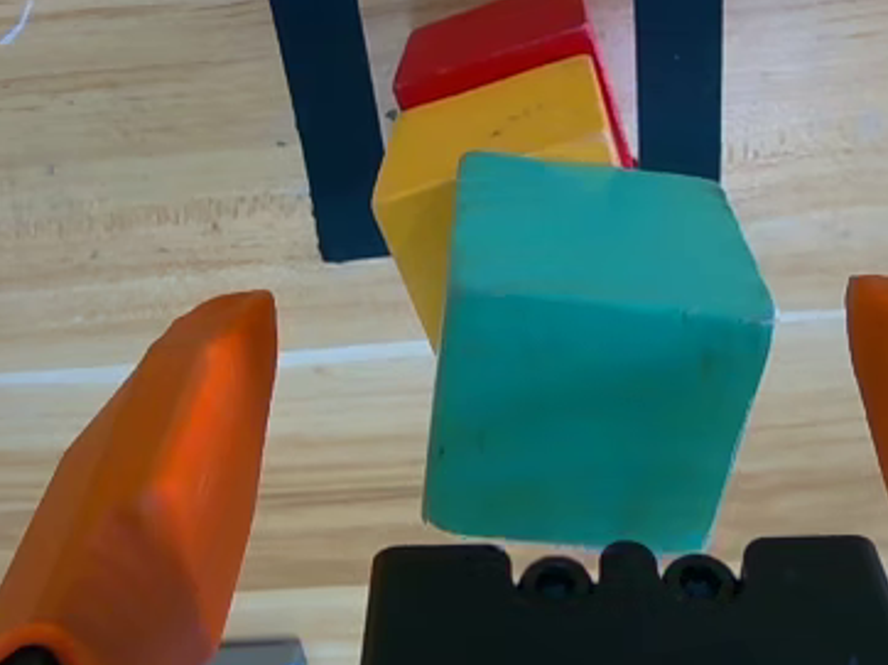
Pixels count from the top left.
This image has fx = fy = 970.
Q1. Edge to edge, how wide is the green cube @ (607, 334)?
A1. Looks like 3.8 cm.

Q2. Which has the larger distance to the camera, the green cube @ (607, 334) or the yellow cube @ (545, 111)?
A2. That would be the yellow cube.

